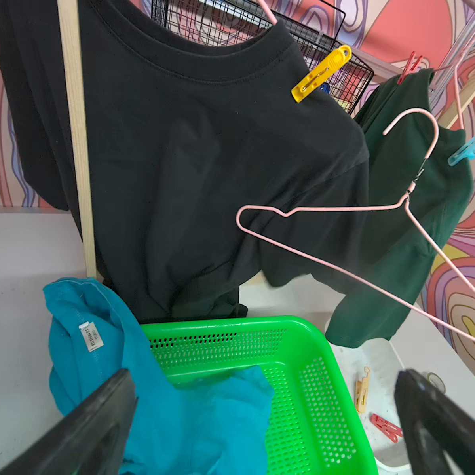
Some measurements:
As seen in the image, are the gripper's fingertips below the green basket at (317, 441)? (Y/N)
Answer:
N
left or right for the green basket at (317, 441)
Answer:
right
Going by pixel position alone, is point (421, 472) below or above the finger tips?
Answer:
below
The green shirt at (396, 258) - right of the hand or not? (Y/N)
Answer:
Y
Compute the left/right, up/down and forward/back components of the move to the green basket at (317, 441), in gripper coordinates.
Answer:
right 8.9 cm, down 38.2 cm, forward 17.7 cm
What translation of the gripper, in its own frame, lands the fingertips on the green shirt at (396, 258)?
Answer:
right 19.4 cm, down 11.5 cm, forward 26.5 cm
